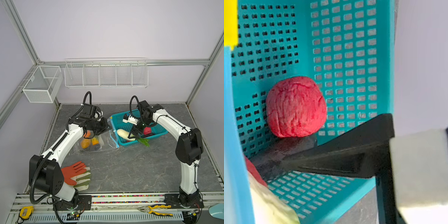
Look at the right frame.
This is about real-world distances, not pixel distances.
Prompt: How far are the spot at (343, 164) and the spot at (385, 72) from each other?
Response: 0.215 meters

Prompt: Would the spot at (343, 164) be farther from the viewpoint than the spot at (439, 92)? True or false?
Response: False

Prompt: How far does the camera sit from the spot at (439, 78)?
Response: 0.776 meters

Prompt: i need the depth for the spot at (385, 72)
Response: 0.440 meters

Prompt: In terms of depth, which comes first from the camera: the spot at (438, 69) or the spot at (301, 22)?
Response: The spot at (301, 22)

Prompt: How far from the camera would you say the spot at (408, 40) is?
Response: 0.806 meters

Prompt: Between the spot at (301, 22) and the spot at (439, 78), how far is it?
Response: 0.410 meters

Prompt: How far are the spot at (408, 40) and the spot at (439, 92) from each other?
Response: 0.128 meters

